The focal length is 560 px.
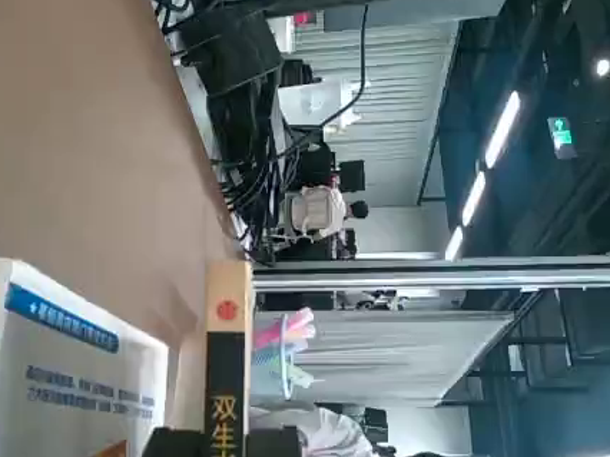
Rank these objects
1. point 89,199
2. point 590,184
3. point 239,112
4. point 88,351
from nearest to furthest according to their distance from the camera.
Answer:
point 88,351, point 89,199, point 239,112, point 590,184

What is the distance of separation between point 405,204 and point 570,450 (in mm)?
2802

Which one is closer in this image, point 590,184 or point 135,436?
point 135,436

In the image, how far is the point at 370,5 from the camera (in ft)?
2.915

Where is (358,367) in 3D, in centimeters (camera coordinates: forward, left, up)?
(636.3, -61.5, -161.2)

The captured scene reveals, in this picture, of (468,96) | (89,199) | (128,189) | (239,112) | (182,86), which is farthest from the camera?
(468,96)

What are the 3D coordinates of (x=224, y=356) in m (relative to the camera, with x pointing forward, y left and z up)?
(0.133, 0.020, -0.031)

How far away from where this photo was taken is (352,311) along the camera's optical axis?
560.4 centimetres

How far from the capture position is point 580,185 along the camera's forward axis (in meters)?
4.544

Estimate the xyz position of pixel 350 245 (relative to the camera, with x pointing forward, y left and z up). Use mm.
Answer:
(5859, -461, -189)

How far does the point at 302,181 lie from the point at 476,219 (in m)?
1.836

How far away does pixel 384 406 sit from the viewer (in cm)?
732.4

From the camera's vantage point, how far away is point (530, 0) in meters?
5.633

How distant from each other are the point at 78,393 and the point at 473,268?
78.7 cm

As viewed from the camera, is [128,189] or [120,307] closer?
[120,307]

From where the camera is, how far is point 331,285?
36.66 inches

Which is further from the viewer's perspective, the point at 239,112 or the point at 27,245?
the point at 239,112

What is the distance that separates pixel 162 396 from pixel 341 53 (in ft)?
18.787

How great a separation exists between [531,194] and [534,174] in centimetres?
19.0

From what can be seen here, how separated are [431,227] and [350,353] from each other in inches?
64.15

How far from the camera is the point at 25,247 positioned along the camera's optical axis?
26.3 centimetres

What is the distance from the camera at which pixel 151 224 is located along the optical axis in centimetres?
45.4

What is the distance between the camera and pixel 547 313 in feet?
17.534
